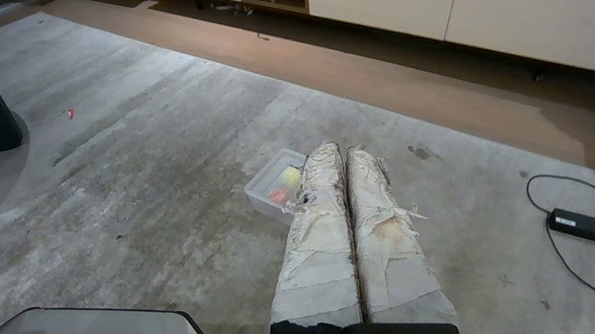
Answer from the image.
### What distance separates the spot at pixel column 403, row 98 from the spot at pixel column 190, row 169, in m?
0.75 meters

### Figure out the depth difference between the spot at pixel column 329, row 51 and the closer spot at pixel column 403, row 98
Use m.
0.26 meters

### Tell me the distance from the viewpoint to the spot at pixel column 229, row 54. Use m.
1.52 meters

